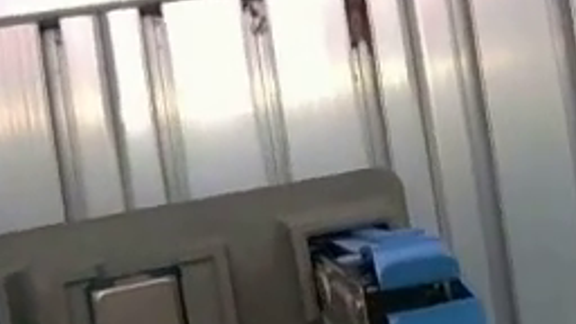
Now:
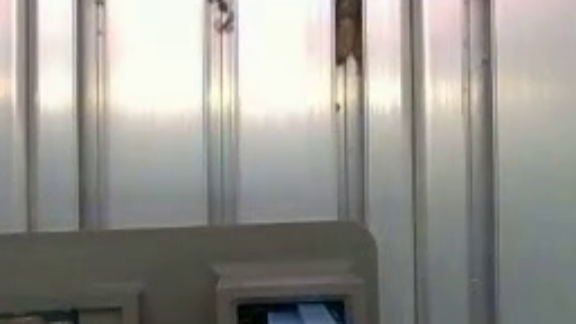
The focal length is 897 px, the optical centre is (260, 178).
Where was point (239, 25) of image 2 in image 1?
[271, 27]
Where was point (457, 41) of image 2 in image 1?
[444, 17]
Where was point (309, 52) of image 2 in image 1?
[329, 41]
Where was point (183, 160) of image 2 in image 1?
[241, 139]
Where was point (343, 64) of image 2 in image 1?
[356, 46]
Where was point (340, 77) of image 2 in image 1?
[356, 57]
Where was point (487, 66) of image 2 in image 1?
[469, 33]
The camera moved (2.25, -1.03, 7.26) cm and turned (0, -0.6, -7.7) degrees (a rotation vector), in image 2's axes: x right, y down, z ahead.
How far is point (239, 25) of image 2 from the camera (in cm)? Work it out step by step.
Match in image 1: (271, 27)
Lens distortion: small
With the camera's turn undone = (271, 27) rotated by (0, 0.6, 7.7) degrees = (301, 30)
Parallax in x = 301 − 239 = 62 px
Pixels from centre = 301 − 260 = 41 px
Depth = (focal length × move right − pixels from centre × move ahead) / parallax = (897 × 2.25 − 41 × 7.26) / 62 = (2018.25 − 297.66) / 62 = 1720.59 / 62 = 27.8 cm
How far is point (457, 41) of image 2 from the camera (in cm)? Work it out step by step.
Match in image 1: (444, 17)
Lens distortion: small
With the camera's turn undone = (444, 17) rotated by (0, 0.6, 7.7) degrees = (474, 43)
Parallax in x = 474 − 457 = 17 px
Pixels from centre = 474 − 260 = 214 px
Depth = (focal length × move right − pixels from centre × move ahead) / parallax = (897 × 2.25 − 214 × 7.26) / 17 = (2018.25 − 1553.64) / 17 = 464.61 / 17 = 27.3 cm
